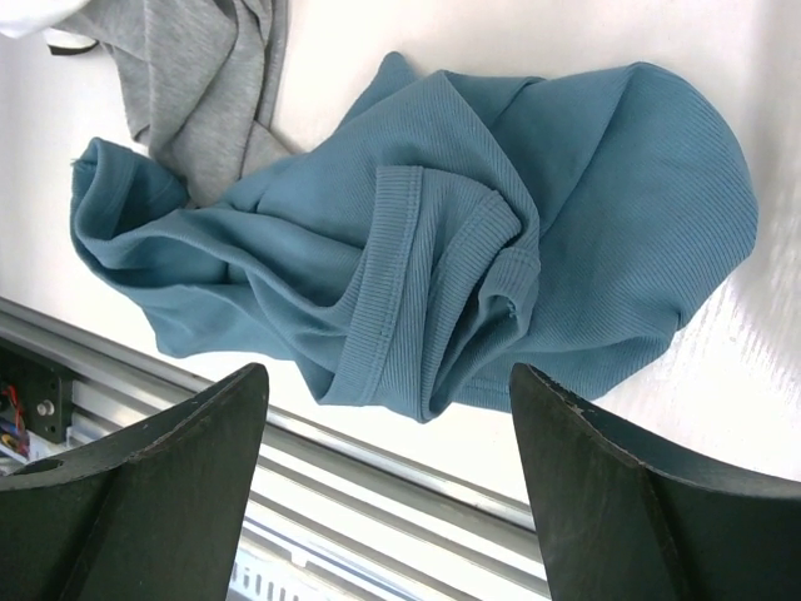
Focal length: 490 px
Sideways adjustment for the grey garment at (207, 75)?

100 mm to the left

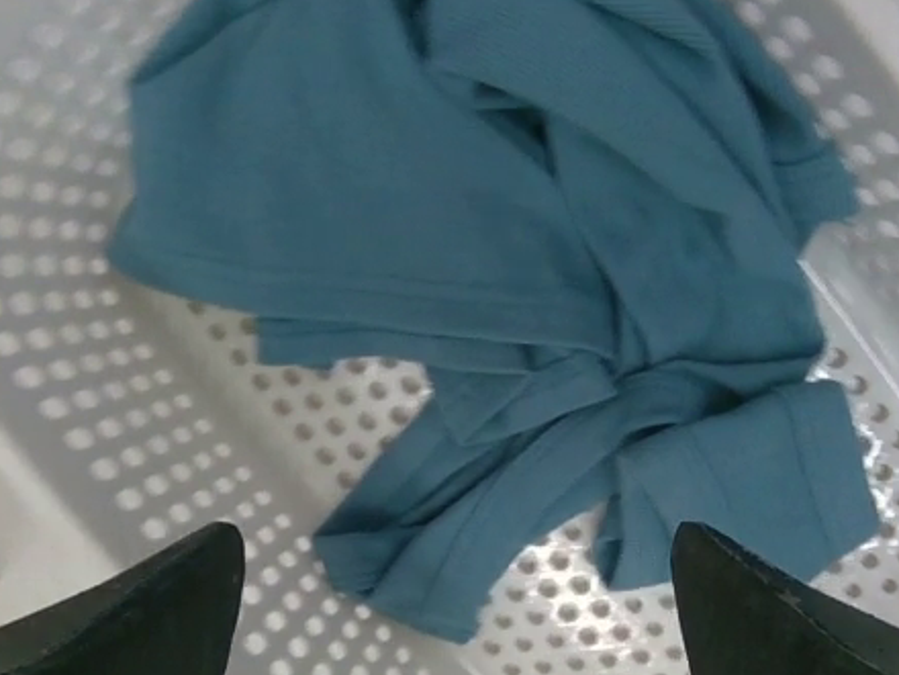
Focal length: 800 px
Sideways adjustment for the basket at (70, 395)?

120 mm to the left

